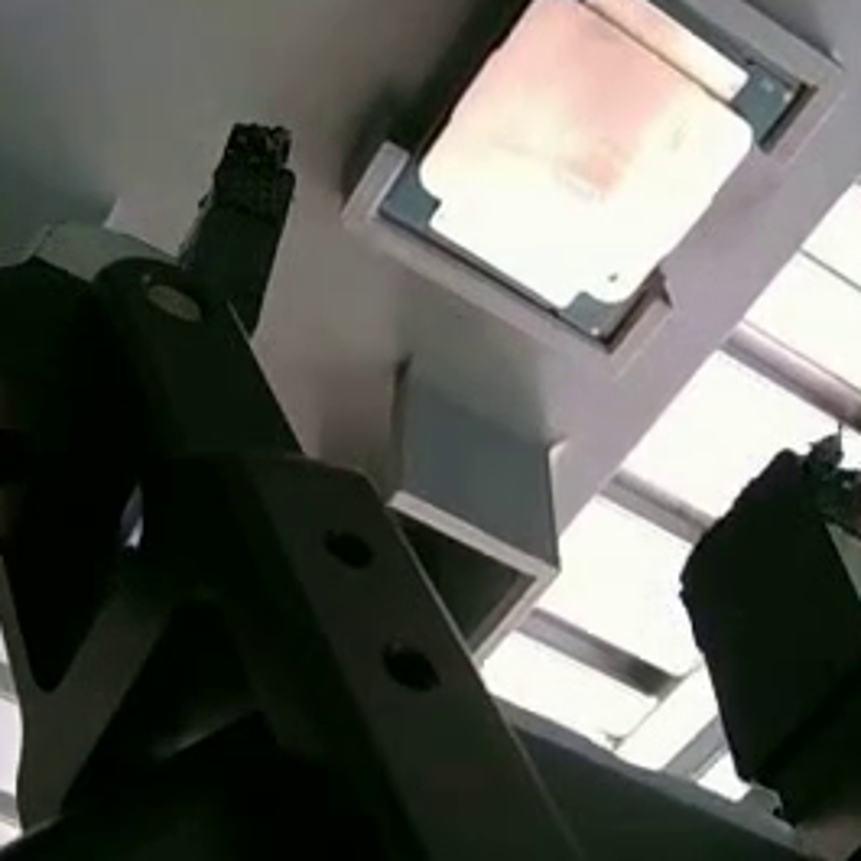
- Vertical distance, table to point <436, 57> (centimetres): 0.0
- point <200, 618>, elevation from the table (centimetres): 14.7
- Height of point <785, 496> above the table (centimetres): 10.1
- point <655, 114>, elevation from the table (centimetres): 1.9
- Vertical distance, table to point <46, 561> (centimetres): 13.3
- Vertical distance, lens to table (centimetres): 21.5
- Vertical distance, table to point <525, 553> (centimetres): 4.5
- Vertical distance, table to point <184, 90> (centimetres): 0.0
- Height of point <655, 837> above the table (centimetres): 16.0
